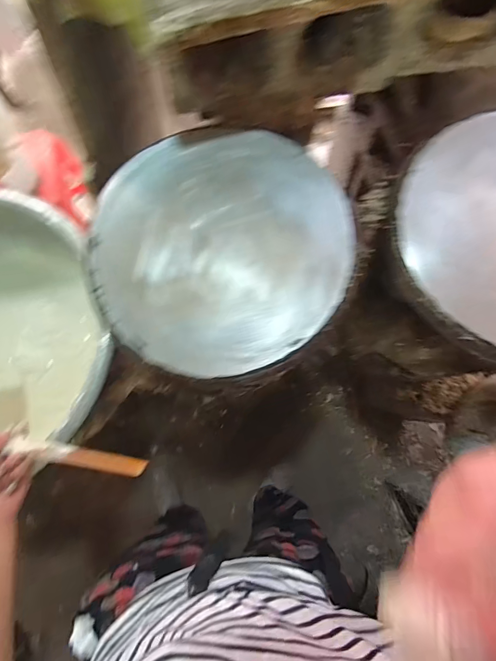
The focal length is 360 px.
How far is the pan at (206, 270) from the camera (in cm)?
49.8
